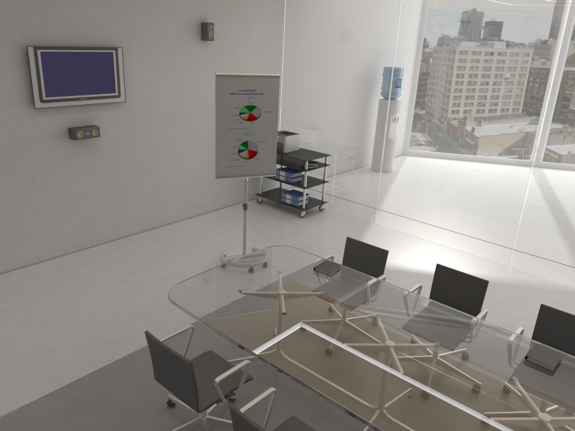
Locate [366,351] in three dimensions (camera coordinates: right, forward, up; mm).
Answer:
(479, 2999, -817)

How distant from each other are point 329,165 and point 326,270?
3.63m

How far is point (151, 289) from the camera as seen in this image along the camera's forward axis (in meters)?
5.01

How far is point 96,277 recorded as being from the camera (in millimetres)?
5187

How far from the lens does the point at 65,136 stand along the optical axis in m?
5.29

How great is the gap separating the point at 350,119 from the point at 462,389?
479 cm

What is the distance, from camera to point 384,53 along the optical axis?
6.35m

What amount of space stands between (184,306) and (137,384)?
0.81 m

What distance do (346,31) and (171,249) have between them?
3663 millimetres

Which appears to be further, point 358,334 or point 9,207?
point 9,207

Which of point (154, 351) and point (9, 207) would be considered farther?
point (9, 207)

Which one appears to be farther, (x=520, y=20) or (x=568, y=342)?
(x=520, y=20)

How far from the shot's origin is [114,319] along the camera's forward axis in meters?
4.48

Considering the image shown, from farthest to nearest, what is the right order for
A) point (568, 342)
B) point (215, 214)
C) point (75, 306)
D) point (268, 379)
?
point (215, 214) > point (75, 306) > point (268, 379) > point (568, 342)

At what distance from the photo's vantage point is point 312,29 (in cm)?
699

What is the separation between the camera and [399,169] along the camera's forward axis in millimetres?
6605

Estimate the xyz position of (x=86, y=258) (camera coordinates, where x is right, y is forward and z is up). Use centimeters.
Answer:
(-226, 559, -48)

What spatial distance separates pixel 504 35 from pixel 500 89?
0.57 m

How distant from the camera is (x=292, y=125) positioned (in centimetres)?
764

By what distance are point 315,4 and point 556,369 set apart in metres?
5.61

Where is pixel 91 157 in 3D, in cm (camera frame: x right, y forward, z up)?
(-220, 557, 65)

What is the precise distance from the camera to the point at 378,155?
6762mm

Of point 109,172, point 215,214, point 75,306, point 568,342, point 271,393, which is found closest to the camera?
point 271,393
